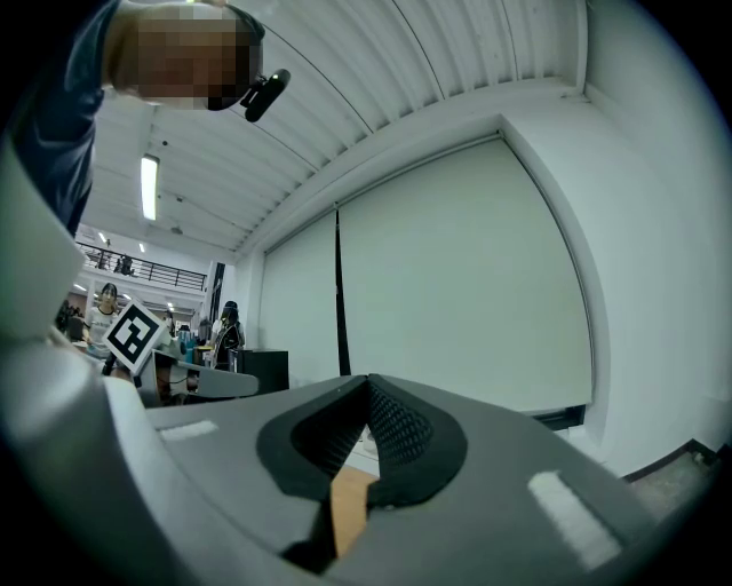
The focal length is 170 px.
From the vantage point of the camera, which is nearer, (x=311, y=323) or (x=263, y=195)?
(x=311, y=323)

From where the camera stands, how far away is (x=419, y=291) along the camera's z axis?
114.2 centimetres

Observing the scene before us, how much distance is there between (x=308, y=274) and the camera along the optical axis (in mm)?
1870

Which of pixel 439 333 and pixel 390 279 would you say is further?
pixel 390 279

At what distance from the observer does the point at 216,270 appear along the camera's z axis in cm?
515.0

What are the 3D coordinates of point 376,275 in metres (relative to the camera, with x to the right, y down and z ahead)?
(0.068, -0.115, 1.368)

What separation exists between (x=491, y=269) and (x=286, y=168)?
215.6 centimetres

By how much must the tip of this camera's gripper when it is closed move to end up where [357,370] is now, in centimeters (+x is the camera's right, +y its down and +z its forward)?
(-8.2, 60.3, 122.3)

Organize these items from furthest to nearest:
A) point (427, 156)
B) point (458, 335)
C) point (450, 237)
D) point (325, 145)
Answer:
1. point (325, 145)
2. point (427, 156)
3. point (450, 237)
4. point (458, 335)

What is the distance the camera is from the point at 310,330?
1.68 metres

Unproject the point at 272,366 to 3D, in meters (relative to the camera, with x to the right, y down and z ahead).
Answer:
(-0.709, 0.573, 1.127)

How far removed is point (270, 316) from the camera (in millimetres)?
2236

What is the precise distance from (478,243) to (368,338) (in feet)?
3.35

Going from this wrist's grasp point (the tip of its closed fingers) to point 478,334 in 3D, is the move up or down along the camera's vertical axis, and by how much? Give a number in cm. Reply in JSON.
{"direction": "down", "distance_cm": 20.6}

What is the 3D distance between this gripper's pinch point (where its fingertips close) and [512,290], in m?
1.07

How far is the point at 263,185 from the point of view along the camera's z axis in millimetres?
1750

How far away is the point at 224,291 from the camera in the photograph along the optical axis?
11.933ft

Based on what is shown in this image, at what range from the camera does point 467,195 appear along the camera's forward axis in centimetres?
102.8

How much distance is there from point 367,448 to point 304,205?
2311 mm

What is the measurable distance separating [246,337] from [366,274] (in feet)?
7.15

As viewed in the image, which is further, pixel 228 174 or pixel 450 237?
pixel 228 174

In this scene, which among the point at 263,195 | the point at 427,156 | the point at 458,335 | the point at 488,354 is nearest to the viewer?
the point at 488,354

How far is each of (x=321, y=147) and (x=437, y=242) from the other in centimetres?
146.0

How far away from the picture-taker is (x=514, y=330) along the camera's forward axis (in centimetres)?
76.1

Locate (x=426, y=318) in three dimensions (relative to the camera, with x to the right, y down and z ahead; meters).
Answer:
(0.375, 0.189, 1.083)

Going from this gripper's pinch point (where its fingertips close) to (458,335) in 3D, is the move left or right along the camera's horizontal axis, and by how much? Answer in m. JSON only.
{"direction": "right", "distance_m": 0.543}

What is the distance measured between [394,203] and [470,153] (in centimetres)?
75.6
